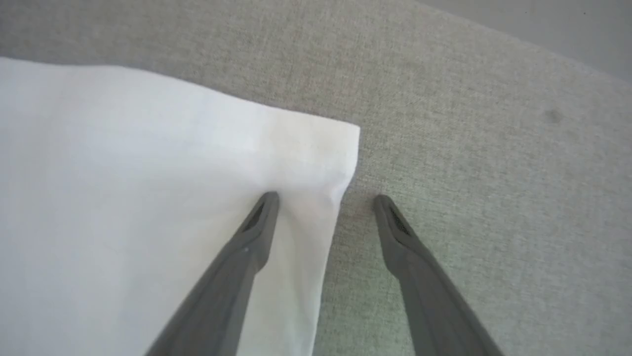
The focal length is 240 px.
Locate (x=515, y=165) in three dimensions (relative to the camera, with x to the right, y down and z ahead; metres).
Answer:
(0.092, -0.005, 0.112)

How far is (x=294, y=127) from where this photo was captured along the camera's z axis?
10.3cm

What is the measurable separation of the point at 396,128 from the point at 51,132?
5.68 inches

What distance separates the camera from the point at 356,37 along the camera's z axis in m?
0.109

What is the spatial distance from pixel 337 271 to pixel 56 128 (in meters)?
0.130

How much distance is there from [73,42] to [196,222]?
0.091 meters

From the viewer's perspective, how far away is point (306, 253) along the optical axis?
101 mm

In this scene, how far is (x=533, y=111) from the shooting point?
116mm

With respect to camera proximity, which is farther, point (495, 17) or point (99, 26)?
point (495, 17)

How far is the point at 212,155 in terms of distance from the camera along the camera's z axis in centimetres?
10.1

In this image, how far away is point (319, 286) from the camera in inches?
3.95

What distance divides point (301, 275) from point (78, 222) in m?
0.093

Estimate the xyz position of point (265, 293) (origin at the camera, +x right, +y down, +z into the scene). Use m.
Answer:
(-0.021, 0.048, 0.099)

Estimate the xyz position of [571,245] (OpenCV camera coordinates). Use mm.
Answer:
(124, 33, 113)

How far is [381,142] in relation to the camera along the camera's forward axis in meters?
0.105

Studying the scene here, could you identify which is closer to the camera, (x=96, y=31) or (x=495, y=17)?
(x=96, y=31)

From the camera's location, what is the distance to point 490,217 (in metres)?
0.109

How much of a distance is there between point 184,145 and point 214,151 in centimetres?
1.2

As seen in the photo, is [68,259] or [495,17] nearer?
[68,259]

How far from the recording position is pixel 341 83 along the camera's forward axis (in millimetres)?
105

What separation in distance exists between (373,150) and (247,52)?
0.223 ft
